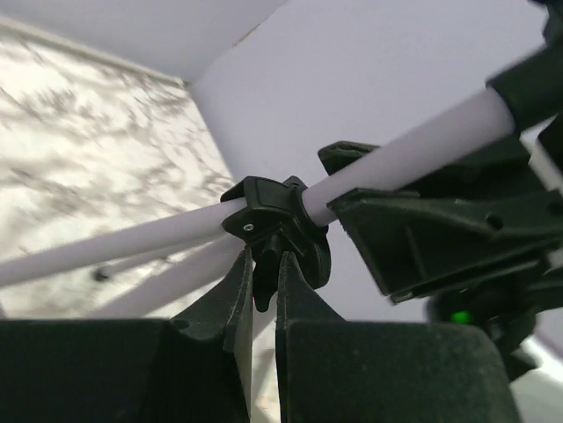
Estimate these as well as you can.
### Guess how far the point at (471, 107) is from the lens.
Roughly 12.1 cm

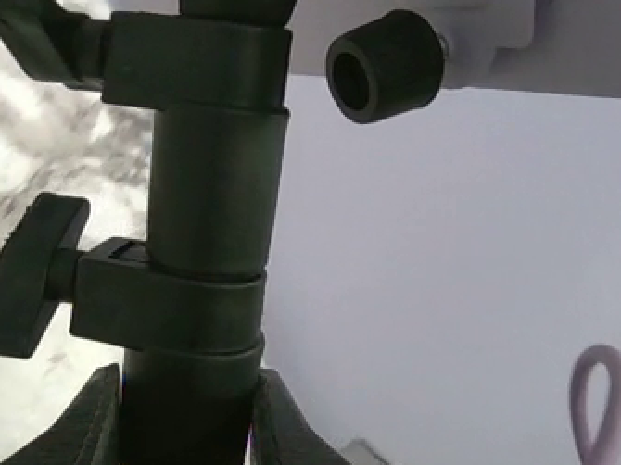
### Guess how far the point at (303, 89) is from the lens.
Roughly 63.7 cm

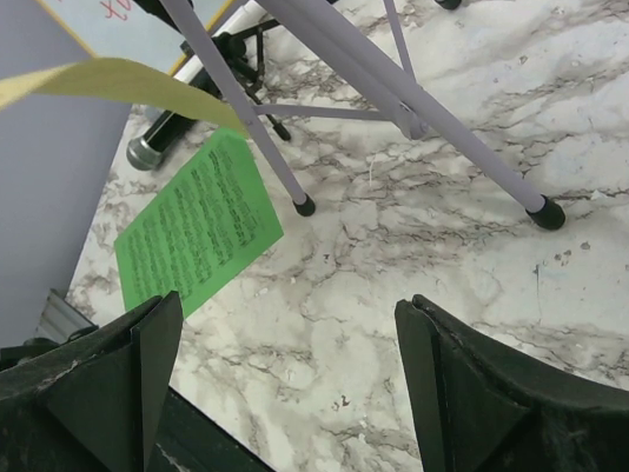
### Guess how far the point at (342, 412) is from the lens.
Roughly 40.6 cm

